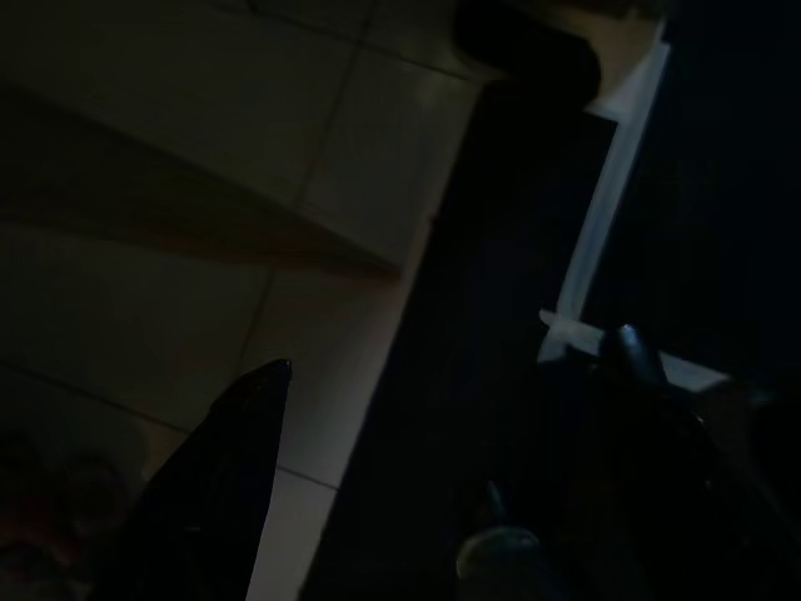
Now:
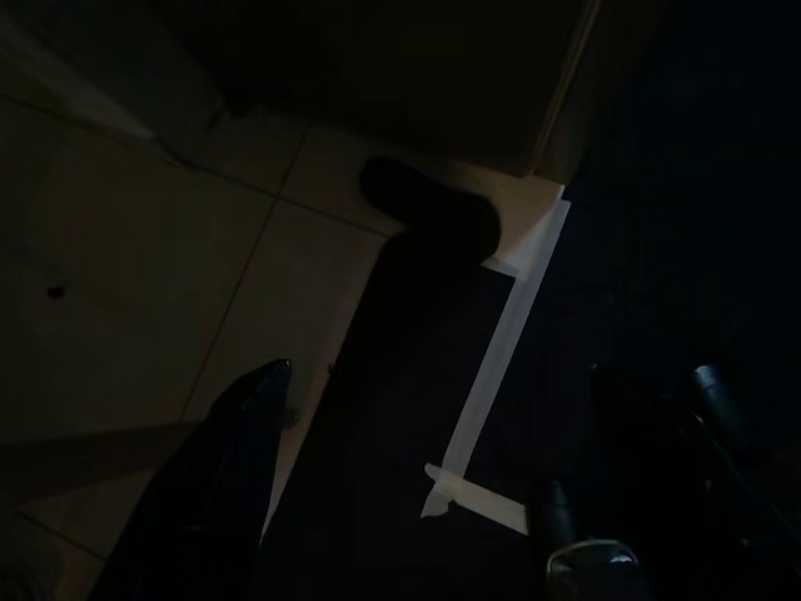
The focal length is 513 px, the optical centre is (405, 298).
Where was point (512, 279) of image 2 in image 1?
[614, 124]
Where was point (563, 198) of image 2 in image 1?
[663, 40]
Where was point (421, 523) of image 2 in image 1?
[538, 368]
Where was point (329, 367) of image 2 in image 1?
[431, 219]
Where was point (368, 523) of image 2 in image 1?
[483, 374]
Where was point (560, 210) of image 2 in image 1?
[659, 53]
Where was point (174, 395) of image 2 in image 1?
[259, 258]
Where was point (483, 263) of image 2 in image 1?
[584, 108]
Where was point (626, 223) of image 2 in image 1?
[726, 65]
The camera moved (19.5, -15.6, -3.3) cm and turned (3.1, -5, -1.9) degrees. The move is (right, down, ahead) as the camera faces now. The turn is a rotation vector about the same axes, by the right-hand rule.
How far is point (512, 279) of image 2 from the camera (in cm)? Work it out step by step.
In image 1: (614, 124)
Lens distortion: small
Without the rotation = (614, 124) rotated by (-3.1, 5, 1.9) degrees = (670, 156)
Parallax in x = 670 − 512 = 158 px
Pixels from centre = 670 − 405 = 265 px
Depth = (focal length × move right − pixels from centre × move ahead) / parallax = (513 × 19.5 − 265 × (-3.3)) / 158 = (10003.5 − (-874.5)) / 158 = 10878 / 158 = 68.8 cm
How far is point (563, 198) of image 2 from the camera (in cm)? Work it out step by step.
In image 1: (663, 40)
Lens distortion: small
Without the rotation = (663, 40) rotated by (-3.1, 5, 1.9) degrees = (723, 72)
Parallax in x = 723 − 563 = 160 px
Pixels from centre = 723 − 405 = 318 px
Depth = (focal length × move right − pixels from centre × move ahead) / parallax = (513 × 19.5 − 318 × (-3.3)) / 160 = (10003.5 − (-1049.4)) / 160 = 11052.9 / 160 = 69.1 cm
